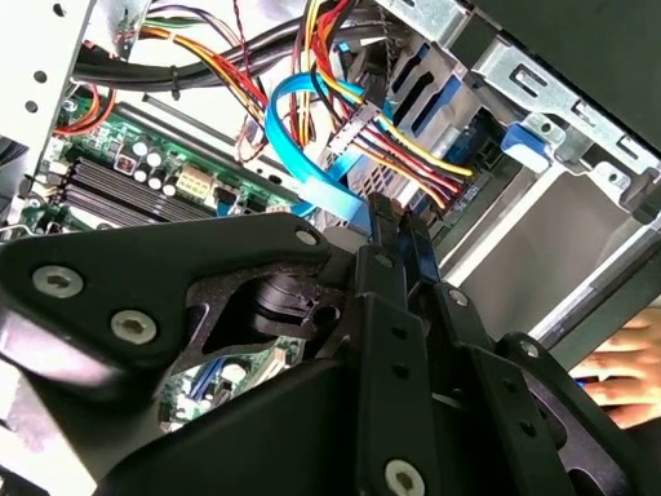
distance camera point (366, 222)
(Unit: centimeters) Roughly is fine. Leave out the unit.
15
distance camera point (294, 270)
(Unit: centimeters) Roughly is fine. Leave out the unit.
11
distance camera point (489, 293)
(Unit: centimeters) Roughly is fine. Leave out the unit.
28
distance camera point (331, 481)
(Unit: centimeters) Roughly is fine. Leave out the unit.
7
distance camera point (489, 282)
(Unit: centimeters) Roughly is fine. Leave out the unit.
29
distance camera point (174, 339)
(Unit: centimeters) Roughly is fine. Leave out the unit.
7
